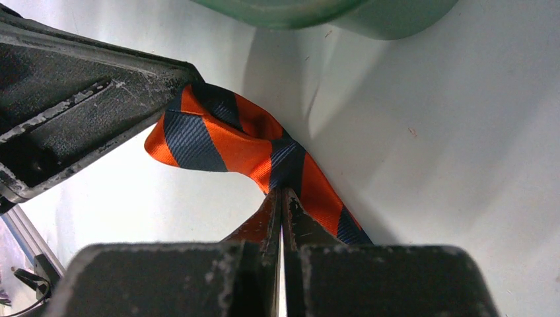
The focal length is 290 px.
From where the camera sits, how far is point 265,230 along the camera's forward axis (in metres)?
0.090

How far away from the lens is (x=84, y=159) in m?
0.118

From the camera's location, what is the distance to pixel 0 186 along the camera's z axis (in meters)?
0.110

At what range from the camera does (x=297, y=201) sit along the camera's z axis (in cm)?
12.1

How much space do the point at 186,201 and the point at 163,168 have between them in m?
0.033

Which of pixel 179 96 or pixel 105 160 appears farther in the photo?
pixel 105 160

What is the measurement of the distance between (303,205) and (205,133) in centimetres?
5.7

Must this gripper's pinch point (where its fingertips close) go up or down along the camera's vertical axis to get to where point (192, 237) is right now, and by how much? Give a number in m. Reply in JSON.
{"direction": "down", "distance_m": 0.041}

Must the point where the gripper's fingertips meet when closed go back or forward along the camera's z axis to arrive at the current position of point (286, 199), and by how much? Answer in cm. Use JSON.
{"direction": "back", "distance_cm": 2.7}

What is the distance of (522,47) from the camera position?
3.69 inches

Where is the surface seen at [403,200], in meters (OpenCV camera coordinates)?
(0.053, 0.018, 0.124)

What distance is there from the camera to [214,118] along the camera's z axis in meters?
0.115

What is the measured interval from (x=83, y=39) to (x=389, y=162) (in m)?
0.137

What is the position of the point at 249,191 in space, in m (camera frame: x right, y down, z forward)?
(-0.020, 0.020, 0.173)

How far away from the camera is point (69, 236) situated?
348 mm

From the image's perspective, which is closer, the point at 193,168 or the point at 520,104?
the point at 520,104

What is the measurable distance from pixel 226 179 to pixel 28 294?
55.1 centimetres

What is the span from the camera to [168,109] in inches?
4.42

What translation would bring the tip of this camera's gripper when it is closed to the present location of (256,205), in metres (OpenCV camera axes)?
(-0.015, 0.010, 0.022)

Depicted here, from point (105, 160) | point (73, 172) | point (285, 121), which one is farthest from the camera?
point (105, 160)

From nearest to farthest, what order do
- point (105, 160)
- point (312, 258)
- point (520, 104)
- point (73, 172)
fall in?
point (312, 258)
point (520, 104)
point (73, 172)
point (105, 160)

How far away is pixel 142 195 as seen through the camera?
23.9 centimetres

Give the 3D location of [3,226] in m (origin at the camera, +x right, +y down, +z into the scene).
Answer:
(-0.494, 0.120, 0.499)

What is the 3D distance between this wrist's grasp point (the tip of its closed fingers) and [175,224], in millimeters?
113

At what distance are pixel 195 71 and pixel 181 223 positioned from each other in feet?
0.434
